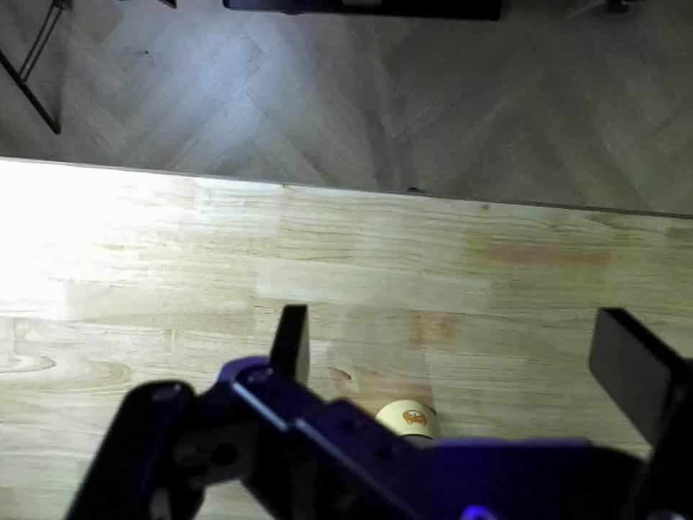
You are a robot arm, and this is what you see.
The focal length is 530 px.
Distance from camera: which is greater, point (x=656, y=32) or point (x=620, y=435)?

Point (x=656, y=32) is the more distant one.

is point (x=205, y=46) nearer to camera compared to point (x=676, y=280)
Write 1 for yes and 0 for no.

0

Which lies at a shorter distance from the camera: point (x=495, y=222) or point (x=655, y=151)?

Point (x=495, y=222) is closest.

